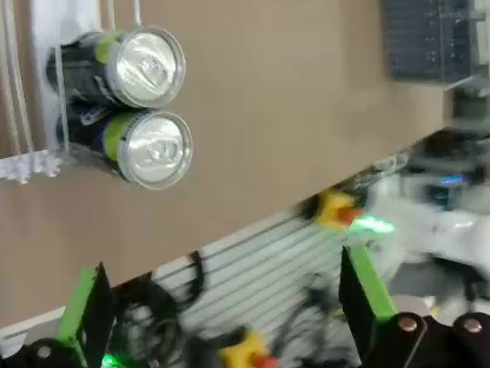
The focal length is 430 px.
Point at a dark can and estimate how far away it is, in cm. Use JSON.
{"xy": [133, 67], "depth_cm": 27.3}
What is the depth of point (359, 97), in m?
0.716
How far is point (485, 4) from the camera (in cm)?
191.0
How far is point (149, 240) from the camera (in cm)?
47.1
